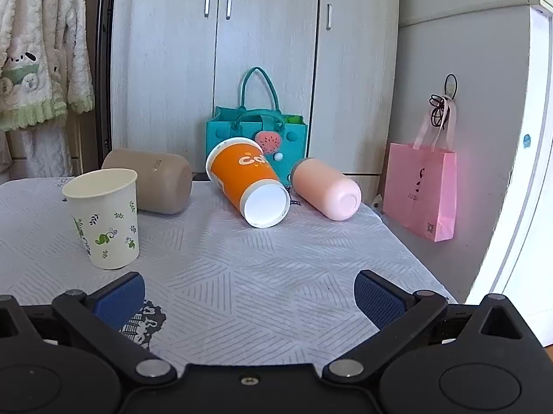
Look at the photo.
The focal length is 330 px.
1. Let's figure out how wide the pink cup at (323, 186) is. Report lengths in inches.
I'd estimate 2.3 in.
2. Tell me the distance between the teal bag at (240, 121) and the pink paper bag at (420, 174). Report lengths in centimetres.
Roughly 57.5 cm.
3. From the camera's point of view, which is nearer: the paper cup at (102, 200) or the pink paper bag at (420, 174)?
The paper cup is closer.
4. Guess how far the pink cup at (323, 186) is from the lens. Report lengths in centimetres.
Roughly 41.3 cm from the viewpoint.
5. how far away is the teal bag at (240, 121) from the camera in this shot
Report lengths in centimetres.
It's about 89.4 cm away.
